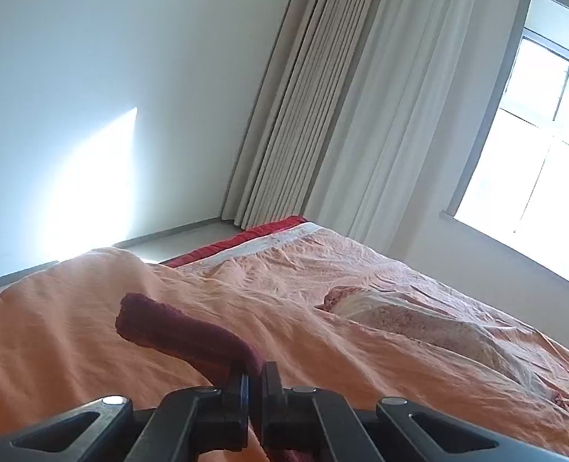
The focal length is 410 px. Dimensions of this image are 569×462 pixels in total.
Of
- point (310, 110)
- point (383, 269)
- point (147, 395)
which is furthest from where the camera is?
point (310, 110)

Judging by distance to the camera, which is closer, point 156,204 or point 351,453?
point 351,453

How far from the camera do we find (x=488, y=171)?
8.785 ft

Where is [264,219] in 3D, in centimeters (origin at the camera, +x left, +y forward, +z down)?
(13.1, 273.3, -7.9)

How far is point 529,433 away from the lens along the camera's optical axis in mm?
412

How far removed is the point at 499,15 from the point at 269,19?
1449mm

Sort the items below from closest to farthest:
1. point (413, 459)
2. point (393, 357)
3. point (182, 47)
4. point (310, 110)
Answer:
point (413, 459), point (393, 357), point (182, 47), point (310, 110)

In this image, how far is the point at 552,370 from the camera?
2.843 feet

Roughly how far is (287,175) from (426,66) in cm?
112.2

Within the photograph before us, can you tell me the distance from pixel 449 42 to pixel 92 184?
6.853ft

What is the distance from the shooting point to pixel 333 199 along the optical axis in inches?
102.92

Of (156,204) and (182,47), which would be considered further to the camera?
(156,204)

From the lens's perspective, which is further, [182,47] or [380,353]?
[182,47]

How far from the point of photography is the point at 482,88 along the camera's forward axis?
7.281ft

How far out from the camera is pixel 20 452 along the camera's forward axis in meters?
0.058

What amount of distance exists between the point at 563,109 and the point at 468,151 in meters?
1.124

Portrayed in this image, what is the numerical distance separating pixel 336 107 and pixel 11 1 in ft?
6.355

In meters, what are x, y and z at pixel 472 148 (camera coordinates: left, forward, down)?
(-1.147, 2.309, -0.519)

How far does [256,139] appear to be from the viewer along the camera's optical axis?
266.7 centimetres

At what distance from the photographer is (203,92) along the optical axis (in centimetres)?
210.4

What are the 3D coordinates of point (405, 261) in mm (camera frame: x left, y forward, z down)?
(-772, 2553, 181)

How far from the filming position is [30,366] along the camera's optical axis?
280 mm

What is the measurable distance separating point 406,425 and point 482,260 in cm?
259.3
